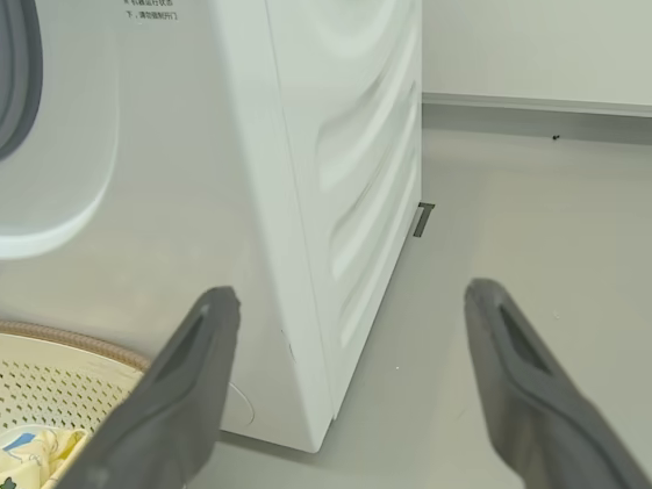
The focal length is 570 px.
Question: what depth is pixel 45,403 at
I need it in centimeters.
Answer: Around 60.0 centimeters

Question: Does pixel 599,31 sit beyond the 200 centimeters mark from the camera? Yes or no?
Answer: No

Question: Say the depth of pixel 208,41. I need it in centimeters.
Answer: Around 28.7 centimeters

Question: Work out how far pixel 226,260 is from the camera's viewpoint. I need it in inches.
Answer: Around 15.6 inches

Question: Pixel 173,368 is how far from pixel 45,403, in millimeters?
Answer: Around 588 millimeters

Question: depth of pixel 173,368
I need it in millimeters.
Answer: Around 91 millimeters

